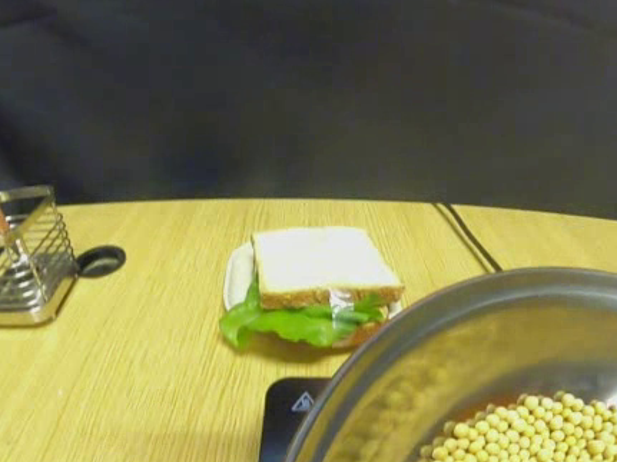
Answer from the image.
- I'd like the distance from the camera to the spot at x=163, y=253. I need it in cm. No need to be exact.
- ~50 centimetres
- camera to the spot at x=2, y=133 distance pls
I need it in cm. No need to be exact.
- ~55 centimetres
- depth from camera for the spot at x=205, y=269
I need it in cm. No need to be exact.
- ~48 centimetres
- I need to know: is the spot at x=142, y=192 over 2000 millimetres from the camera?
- no
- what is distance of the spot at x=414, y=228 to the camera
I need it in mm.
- ~578 millimetres
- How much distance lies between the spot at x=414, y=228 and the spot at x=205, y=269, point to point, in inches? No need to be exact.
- ~11 inches
